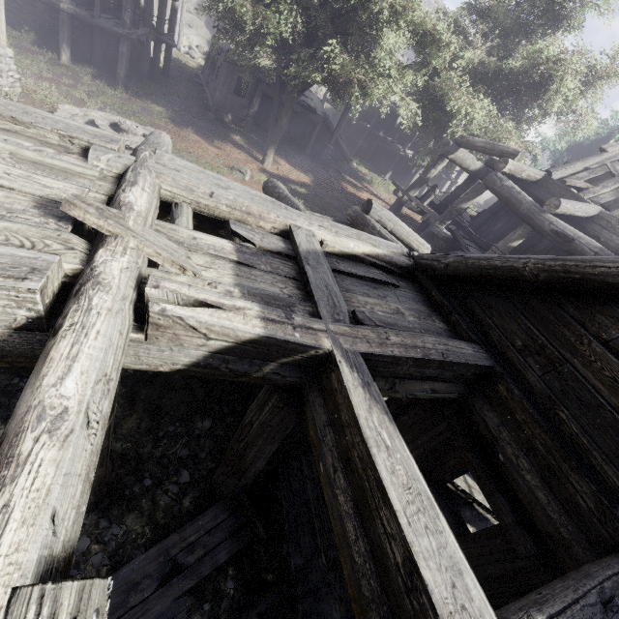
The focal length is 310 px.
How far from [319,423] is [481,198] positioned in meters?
50.6

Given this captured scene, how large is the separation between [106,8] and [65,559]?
23.9 metres

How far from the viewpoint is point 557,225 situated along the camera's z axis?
8.53 m

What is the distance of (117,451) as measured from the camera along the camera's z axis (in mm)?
5094

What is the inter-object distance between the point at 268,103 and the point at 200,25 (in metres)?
21.5

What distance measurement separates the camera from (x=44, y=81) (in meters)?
12.5

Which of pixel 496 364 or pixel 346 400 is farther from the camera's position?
pixel 496 364

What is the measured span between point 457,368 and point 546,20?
18130 millimetres

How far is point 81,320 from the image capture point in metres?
1.85

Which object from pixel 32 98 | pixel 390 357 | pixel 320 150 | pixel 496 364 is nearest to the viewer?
pixel 390 357

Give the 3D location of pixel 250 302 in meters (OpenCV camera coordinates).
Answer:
(-0.53, -0.07, 2.78)

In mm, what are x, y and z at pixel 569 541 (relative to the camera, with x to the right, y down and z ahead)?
(2568, 2291, 3061)

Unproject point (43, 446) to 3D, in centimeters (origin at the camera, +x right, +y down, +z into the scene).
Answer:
(-116, 60, 135)

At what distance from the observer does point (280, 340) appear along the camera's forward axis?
265 centimetres

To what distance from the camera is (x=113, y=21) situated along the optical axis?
1490 cm

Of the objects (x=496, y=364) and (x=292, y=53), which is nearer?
(x=496, y=364)

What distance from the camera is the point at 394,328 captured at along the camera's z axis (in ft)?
12.3

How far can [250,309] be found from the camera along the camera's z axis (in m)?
2.70

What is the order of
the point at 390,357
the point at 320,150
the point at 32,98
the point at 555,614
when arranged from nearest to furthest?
the point at 555,614 < the point at 390,357 < the point at 32,98 < the point at 320,150

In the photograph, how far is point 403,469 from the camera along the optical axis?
218cm

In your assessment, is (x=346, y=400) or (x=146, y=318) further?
(x=346, y=400)

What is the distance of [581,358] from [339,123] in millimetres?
22387

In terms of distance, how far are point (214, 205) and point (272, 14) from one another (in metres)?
11.2
